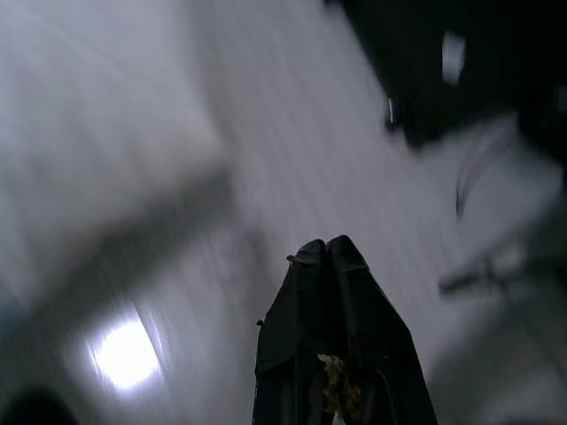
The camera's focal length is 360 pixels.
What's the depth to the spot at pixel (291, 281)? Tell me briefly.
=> The depth of the spot at pixel (291, 281) is 3.3 inches.
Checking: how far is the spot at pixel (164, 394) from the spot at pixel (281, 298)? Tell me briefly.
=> The distance from the spot at pixel (164, 394) to the spot at pixel (281, 298) is 21.7 inches.
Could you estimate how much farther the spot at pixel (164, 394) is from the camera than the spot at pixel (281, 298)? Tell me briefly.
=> Depth-wise, the spot at pixel (164, 394) exceeds the spot at pixel (281, 298) by 17.8 inches.
